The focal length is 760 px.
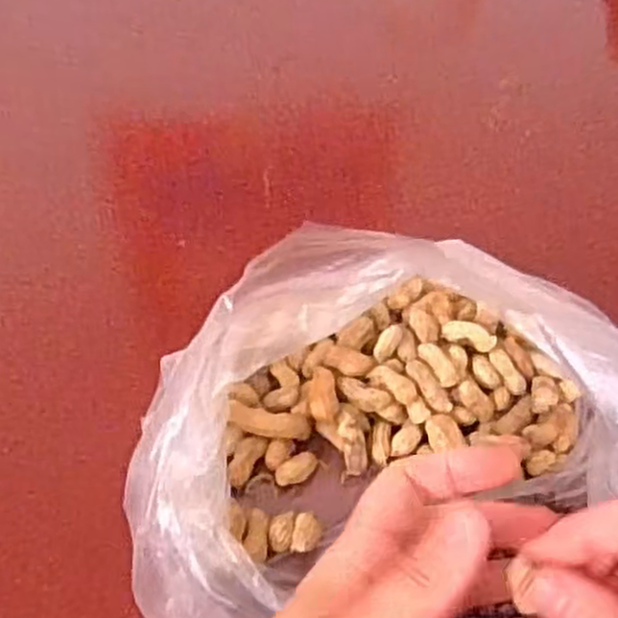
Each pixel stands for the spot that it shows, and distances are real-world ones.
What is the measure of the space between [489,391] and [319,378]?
8.2 centimetres

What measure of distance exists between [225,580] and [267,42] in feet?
2.625

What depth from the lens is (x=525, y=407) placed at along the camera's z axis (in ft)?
1.165

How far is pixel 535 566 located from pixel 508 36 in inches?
33.92

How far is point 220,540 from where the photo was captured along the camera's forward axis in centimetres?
30.5

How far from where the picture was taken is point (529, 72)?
38.33 inches

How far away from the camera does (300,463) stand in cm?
34.4

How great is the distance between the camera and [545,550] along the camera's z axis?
23.5 cm

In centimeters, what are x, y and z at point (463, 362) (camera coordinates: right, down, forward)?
(7.5, 2.7, 36.0)

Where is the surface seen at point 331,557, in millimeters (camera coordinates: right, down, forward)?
(8, 81, 241)

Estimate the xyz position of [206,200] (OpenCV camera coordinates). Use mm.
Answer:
(-117, -127, 962)

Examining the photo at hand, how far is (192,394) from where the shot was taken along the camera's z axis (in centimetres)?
31.3

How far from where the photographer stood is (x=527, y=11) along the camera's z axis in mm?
935

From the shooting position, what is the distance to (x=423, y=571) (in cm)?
21.7

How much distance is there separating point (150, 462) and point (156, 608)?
0.179 ft

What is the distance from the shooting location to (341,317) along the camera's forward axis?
13.33 inches
